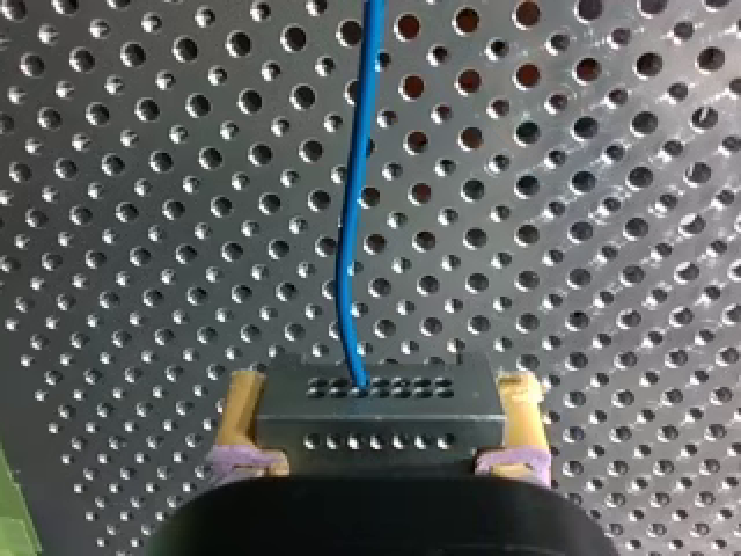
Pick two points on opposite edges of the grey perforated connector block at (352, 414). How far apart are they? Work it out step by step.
True size ≈ 3.9 cm
Edge pixels: (258, 414), (503, 414)
Size in pixels = 503 - 258 = 245 px
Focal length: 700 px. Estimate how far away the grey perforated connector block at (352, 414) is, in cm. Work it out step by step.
Depth = focal length × true size / size in pixels = 700 × 3.9 / 245 = 11.1 cm
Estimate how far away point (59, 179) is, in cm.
28.1
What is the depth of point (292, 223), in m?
0.281
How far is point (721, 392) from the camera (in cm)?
30.1
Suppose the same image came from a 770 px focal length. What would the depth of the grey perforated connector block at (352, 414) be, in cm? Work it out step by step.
Depth = focal length × true size / size in pixels = 770 × 3.9 / 245 = 12.3 cm
